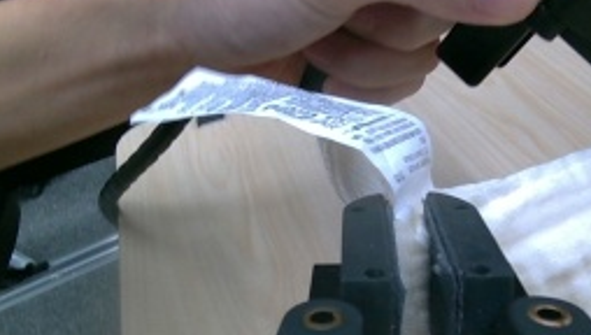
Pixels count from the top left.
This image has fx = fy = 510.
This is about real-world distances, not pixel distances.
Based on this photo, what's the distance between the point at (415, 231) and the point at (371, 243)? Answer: 0.6 in
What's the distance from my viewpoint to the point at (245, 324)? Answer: 9.4 in
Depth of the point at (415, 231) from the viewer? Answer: 3.8 in
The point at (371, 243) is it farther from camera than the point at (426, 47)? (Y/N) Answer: N
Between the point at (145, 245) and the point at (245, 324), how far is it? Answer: 3.7 in
